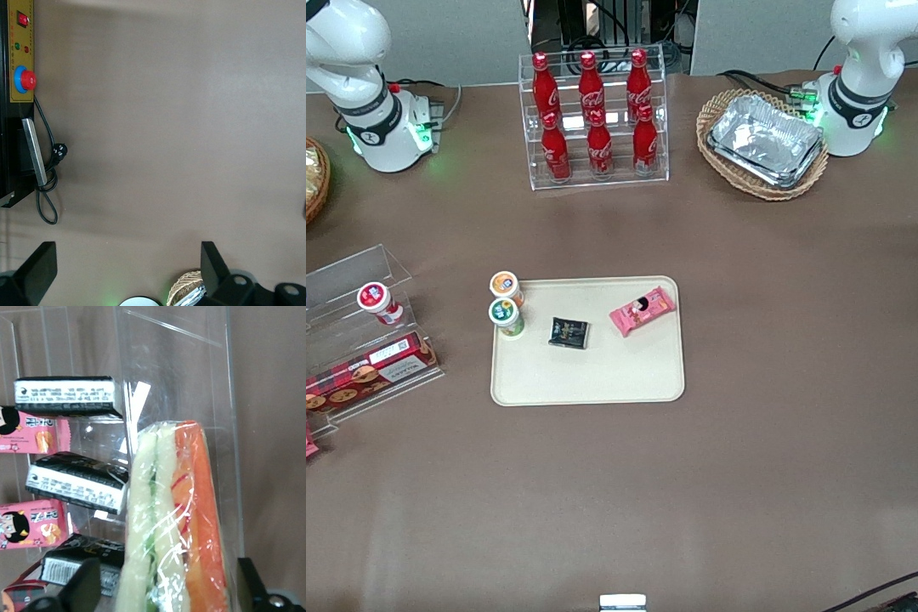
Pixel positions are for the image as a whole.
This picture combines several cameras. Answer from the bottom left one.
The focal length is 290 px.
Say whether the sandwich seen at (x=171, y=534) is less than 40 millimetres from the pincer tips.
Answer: Yes.
